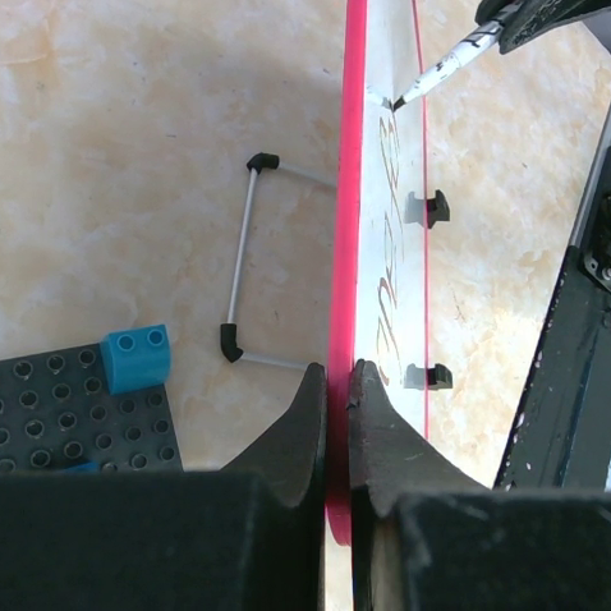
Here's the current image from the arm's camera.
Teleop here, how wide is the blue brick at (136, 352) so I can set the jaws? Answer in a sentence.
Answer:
Side to side, the width of the blue brick at (136, 352) is about 3.4 centimetres.
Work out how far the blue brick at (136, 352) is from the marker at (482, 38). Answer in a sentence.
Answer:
Measured point to point, the blue brick at (136, 352) and the marker at (482, 38) are 23.2 centimetres apart.
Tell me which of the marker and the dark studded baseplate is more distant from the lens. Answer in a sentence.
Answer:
Comparing the dark studded baseplate and the marker, the more distant object is the dark studded baseplate.
